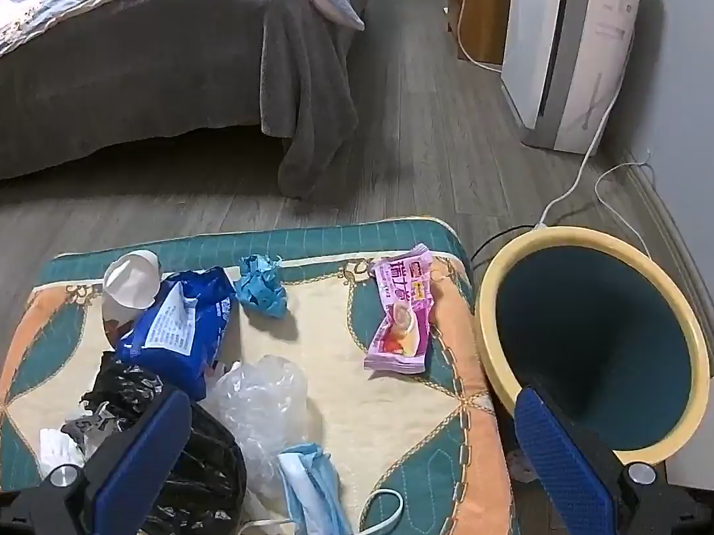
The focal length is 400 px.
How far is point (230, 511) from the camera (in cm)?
23.5
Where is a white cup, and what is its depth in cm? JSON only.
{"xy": [132, 282], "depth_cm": 30.2}
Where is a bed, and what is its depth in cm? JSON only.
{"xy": [128, 50], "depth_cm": 66.6}
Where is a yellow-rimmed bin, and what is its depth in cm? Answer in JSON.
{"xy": [592, 337], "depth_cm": 44.5}
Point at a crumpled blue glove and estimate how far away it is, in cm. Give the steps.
Pixel: (263, 288)
Edge pixels: (255, 254), (264, 316)
Apparent span = √((264 − 255)² + (316 − 254)²) = 63 px
True span ≈ 5.9 cm
Distance = focal length × true span / apparent span = 400 × 5.9 / 63 = 37.5 cm
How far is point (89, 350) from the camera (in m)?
0.356
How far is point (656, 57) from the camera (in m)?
0.644
